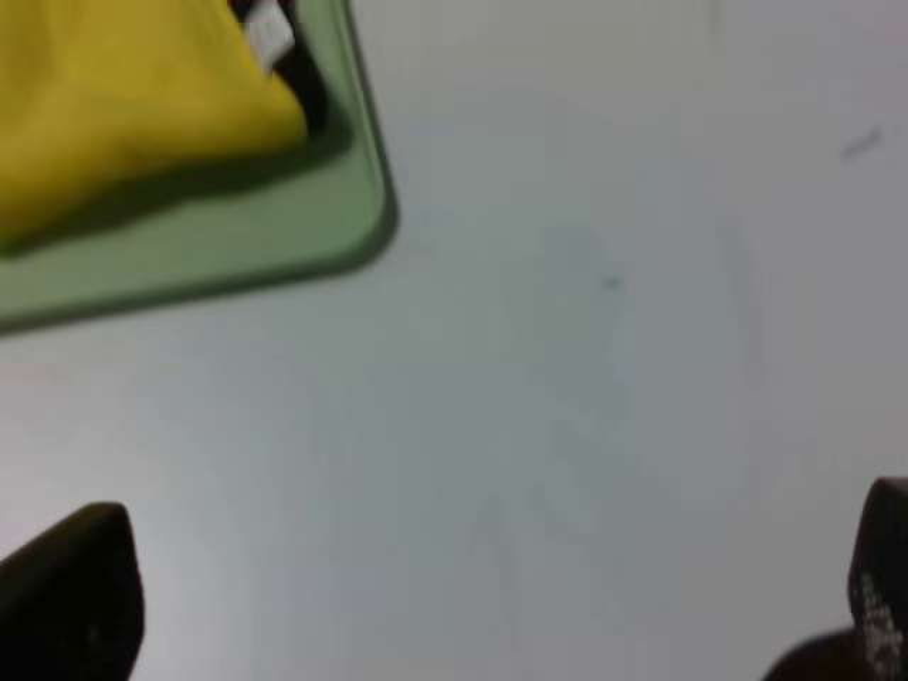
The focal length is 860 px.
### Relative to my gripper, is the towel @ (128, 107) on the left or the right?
left

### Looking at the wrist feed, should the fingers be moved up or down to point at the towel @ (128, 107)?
up

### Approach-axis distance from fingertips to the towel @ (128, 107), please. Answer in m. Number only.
0.297

